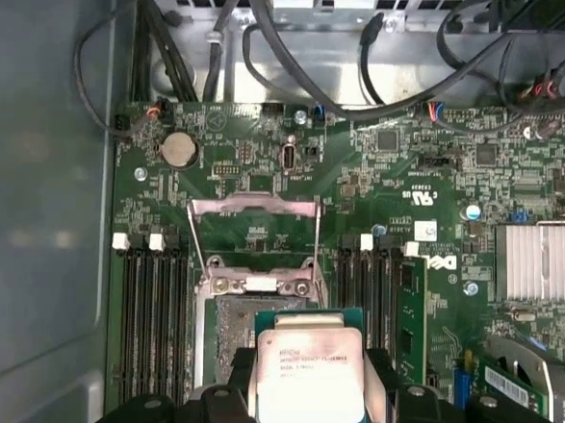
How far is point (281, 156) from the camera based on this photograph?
0.741 feet

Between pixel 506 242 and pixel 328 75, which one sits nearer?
pixel 506 242

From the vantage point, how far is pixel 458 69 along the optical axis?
21.0 cm

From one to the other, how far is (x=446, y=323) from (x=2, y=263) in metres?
0.22

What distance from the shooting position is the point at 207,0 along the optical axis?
0.23 metres

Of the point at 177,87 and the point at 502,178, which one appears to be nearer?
the point at 502,178

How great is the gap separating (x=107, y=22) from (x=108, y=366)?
0.19 meters

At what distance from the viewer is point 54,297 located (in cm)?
18.0

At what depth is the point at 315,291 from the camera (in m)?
0.22

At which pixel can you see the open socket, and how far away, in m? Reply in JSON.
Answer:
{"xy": [229, 336], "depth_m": 0.216}

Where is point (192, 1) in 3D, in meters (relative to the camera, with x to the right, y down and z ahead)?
(-0.055, -0.128, 0.233)

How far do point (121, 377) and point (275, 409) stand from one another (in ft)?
0.38

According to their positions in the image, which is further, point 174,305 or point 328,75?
point 328,75

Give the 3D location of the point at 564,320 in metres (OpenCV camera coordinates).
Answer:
(0.162, 0.063, 0.214)

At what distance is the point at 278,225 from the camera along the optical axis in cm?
22.4

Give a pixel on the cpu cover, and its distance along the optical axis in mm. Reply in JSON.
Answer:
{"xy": [255, 204], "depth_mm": 221}

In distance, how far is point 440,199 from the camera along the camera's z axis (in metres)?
0.22

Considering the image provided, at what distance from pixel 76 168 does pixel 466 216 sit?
0.21 meters

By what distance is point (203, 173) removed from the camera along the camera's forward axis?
0.746ft
